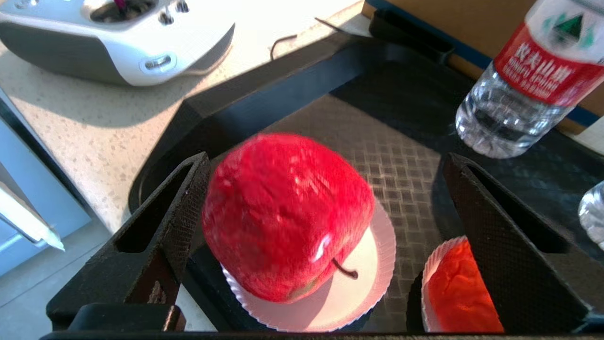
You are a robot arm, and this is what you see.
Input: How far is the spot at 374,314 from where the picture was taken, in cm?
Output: 16.8cm
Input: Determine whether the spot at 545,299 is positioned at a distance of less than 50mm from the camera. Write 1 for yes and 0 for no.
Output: 0
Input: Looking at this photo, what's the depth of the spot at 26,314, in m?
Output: 0.830m
